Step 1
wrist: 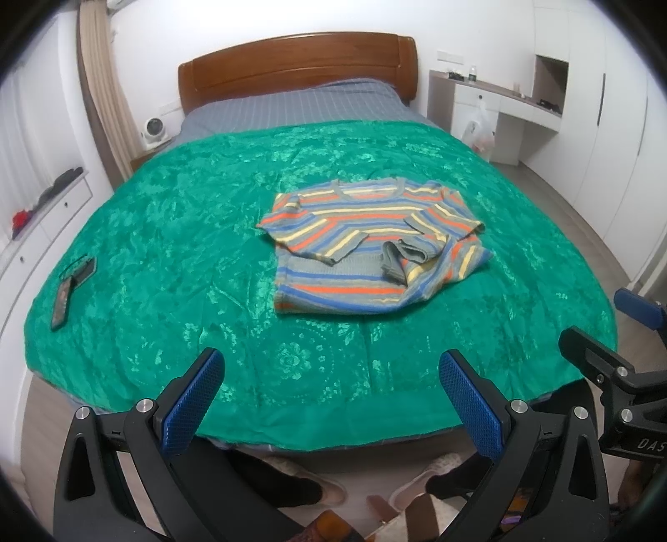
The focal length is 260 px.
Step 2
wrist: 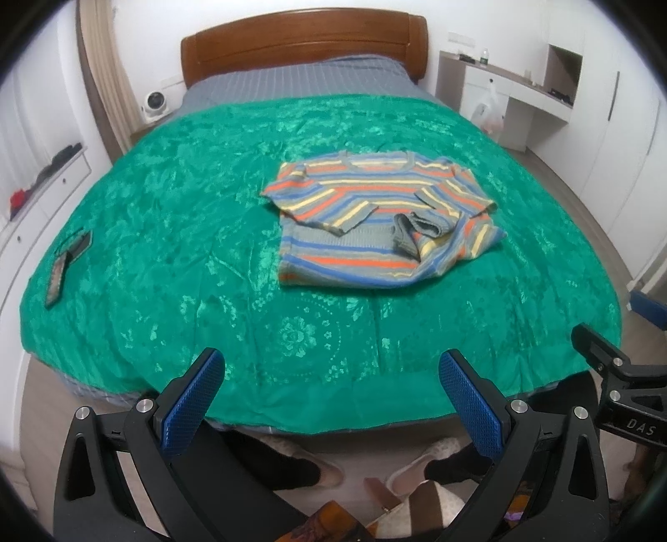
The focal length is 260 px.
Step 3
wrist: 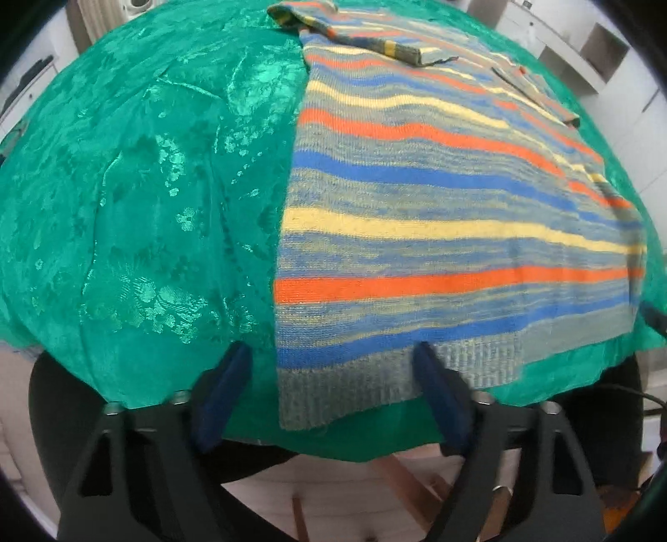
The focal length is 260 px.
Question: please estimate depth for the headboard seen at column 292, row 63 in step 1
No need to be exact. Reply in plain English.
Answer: The estimated depth of the headboard seen at column 292, row 63 in step 1 from the camera is 1395 mm.

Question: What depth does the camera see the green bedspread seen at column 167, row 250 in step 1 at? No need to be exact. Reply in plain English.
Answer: The distance from the camera to the green bedspread seen at column 167, row 250 in step 1 comes out to 459 mm.

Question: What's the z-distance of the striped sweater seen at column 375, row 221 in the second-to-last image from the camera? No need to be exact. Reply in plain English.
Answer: Relative to the camera, the striped sweater seen at column 375, row 221 in the second-to-last image sits at a depth of 386 mm.

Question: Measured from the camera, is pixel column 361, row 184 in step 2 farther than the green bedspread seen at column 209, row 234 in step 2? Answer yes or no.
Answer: Yes.

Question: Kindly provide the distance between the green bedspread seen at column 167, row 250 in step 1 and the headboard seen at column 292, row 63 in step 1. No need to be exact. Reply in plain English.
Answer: A straight line from the green bedspread seen at column 167, row 250 in step 1 to the headboard seen at column 292, row 63 in step 1 would be 1778 mm long.

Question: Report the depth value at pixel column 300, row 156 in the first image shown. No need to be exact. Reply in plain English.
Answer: The picture puts pixel column 300, row 156 in the first image shown at a depth of 757 mm.

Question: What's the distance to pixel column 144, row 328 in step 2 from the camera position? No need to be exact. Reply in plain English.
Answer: In camera coordinates, pixel column 144, row 328 in step 2 has a depth of 290 mm.

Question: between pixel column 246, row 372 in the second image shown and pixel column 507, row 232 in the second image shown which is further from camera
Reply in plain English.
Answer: Of the pair pixel column 246, row 372 in the second image shown and pixel column 507, row 232 in the second image shown, the one farther out is pixel column 507, row 232 in the second image shown.

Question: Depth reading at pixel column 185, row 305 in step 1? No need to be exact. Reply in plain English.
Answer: The estimated depth of pixel column 185, row 305 in step 1 from the camera is 362 mm.

